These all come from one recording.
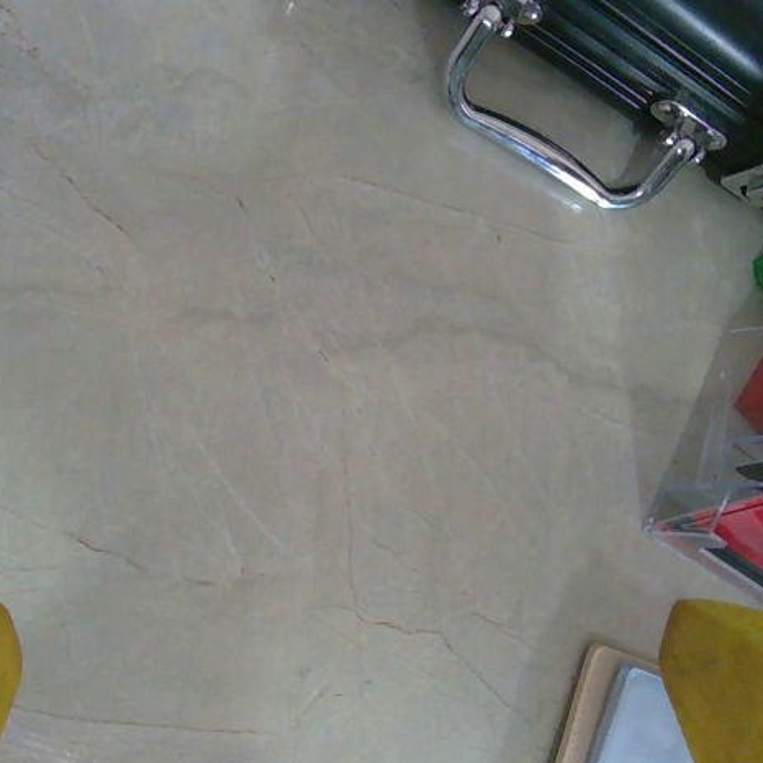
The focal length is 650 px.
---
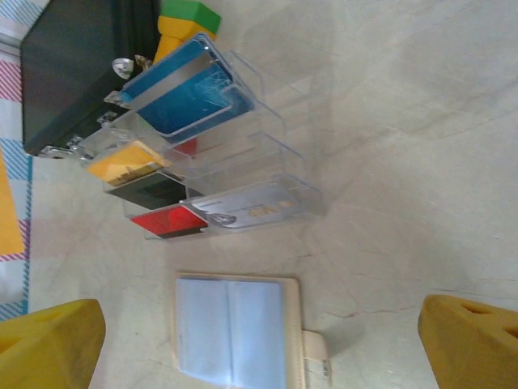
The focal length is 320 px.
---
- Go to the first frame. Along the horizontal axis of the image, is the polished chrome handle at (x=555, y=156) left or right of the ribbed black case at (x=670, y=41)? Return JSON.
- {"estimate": "left"}
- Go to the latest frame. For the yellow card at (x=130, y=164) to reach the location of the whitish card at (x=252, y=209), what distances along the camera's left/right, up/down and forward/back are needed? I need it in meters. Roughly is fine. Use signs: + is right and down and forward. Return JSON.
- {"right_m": 0.11, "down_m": 0.04, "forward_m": -0.02}
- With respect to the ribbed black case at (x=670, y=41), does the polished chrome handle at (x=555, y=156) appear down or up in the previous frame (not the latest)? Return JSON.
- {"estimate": "down"}
